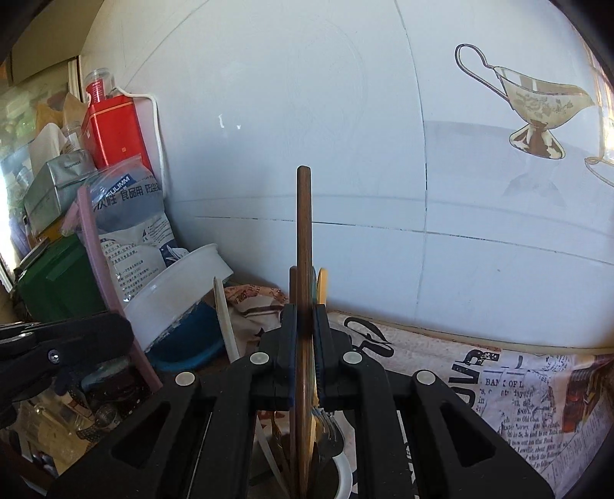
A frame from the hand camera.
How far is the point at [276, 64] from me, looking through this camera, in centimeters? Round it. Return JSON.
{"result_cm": 16}
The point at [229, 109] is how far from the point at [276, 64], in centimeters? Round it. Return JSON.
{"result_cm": 8}
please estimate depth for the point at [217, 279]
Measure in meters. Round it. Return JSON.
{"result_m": 0.14}
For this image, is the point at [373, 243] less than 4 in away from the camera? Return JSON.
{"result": false}
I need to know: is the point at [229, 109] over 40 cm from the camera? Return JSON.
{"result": false}
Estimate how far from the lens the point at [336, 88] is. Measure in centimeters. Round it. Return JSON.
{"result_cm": 15}
